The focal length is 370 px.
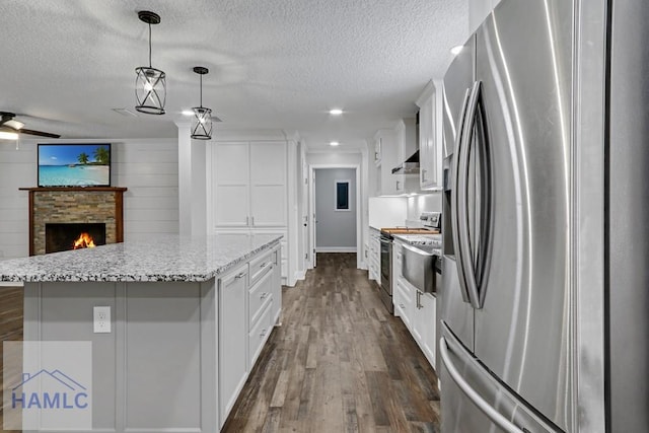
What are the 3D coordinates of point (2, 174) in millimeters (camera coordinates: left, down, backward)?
(5385, -695, -6262)

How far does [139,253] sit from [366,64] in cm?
219

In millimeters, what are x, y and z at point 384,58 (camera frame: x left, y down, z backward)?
(-468, -1227, -2904)

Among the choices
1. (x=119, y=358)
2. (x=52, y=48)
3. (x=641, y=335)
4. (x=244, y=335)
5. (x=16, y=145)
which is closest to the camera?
(x=641, y=335)

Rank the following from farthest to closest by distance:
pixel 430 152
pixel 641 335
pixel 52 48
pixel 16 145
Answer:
pixel 16 145, pixel 430 152, pixel 52 48, pixel 641 335

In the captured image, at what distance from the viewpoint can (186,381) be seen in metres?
1.64

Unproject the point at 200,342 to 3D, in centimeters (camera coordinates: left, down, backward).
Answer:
(54, 55, -163)

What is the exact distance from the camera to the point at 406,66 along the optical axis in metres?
3.08

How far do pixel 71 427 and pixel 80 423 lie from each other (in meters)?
0.04

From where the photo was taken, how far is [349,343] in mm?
3189

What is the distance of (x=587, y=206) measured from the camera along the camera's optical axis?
73cm

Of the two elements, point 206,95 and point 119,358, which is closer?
point 119,358

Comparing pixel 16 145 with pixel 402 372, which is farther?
pixel 16 145

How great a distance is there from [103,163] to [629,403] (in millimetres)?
7059

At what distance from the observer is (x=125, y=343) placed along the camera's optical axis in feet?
5.39

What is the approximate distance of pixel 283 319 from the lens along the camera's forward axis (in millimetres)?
3869

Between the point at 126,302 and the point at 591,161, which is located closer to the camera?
the point at 591,161

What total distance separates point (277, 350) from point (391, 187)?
3.08 metres

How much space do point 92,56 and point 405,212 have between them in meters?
4.46

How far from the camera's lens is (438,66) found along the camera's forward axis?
3070 mm

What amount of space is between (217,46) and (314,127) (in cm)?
279

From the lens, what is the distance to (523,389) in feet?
2.85

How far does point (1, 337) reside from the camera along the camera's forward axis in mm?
3266
